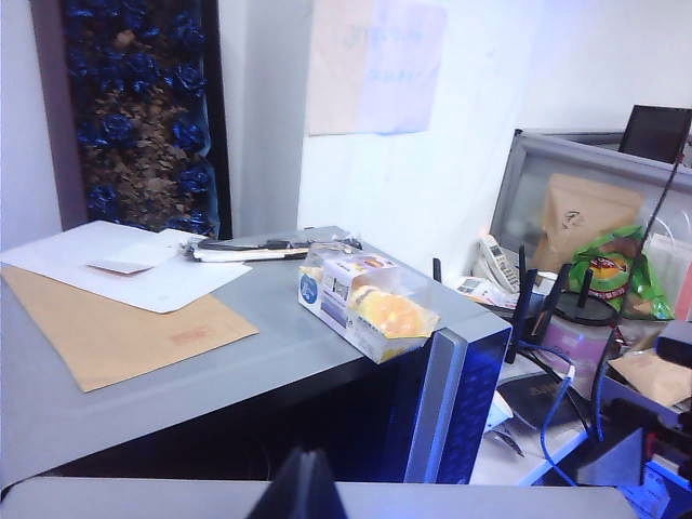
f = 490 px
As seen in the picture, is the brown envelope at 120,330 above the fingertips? Yes.
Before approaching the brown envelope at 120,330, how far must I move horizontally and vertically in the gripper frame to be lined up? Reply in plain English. To line the gripper up with the brown envelope at 120,330 in its own frame, it should move 19 centimeters left and 17 centimeters down.
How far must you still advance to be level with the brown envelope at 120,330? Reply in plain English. The along-axis distance from the fingertips to the brown envelope at 120,330 works out to 26 centimeters.
